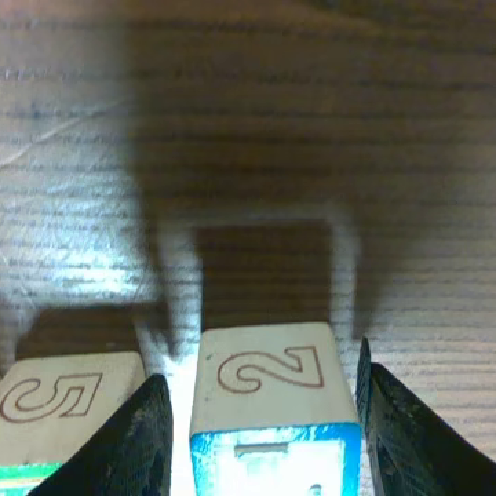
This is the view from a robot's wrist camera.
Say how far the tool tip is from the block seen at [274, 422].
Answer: 0.017 m
